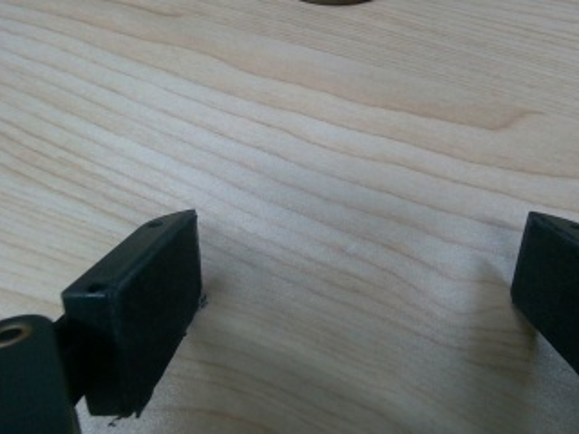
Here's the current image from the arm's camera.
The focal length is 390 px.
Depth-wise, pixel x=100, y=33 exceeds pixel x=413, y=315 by 0.058m.
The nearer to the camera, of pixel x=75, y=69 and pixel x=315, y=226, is pixel x=315, y=226.
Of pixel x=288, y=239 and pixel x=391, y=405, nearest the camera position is pixel x=391, y=405.
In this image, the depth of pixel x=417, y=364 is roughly 0.093m.
